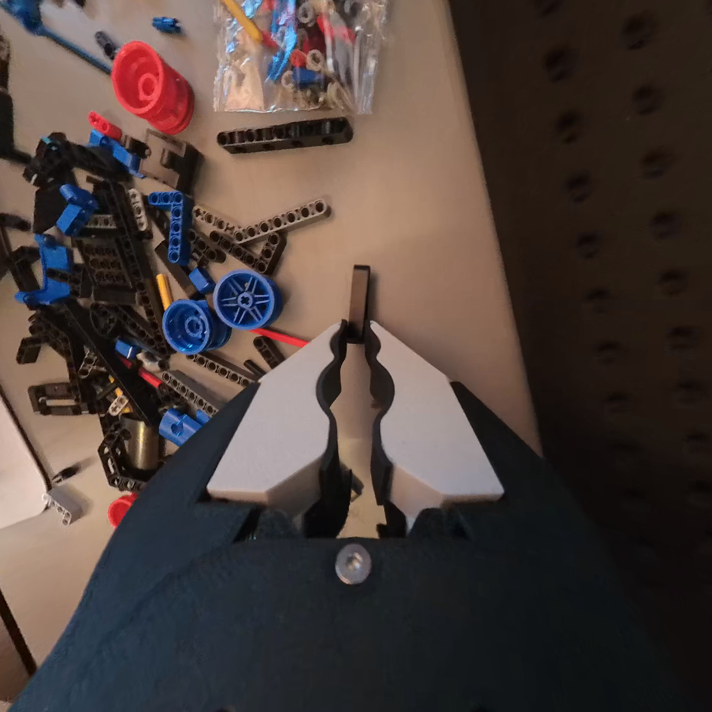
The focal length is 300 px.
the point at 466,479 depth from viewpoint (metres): 0.066
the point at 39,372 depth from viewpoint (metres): 0.229
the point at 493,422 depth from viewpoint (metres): 0.080
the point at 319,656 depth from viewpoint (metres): 0.040
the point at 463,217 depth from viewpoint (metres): 0.142
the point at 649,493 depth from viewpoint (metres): 0.127
